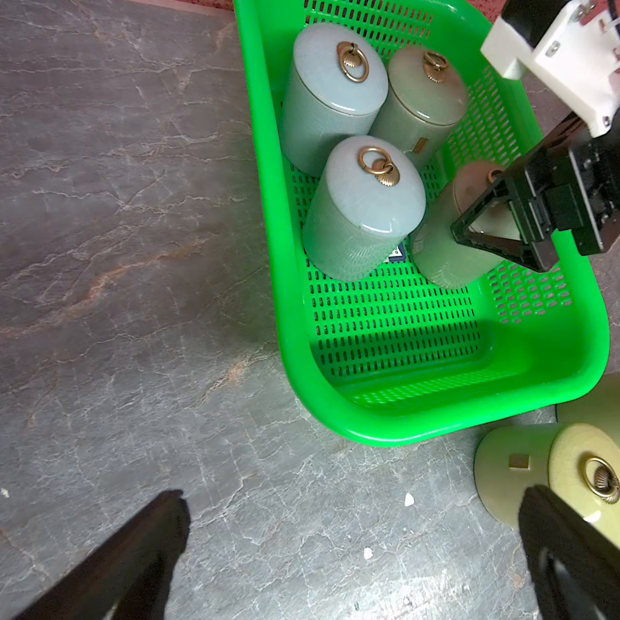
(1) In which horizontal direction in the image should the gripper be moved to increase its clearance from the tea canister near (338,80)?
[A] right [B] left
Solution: [A]
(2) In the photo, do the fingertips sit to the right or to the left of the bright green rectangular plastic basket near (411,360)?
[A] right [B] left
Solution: [B]
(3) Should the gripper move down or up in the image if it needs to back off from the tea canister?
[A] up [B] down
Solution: [B]
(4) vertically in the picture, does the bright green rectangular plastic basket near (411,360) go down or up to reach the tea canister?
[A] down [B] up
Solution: [B]
